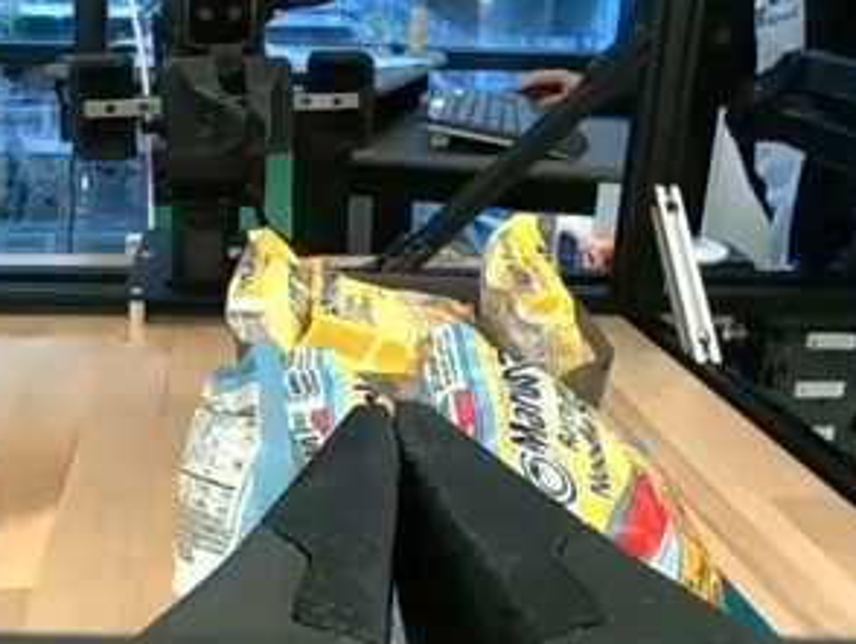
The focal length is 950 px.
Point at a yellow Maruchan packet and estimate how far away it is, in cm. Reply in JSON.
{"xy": [499, 394], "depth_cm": 30.7}
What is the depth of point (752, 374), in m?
0.818
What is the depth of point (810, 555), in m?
0.459
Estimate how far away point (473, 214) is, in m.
0.767
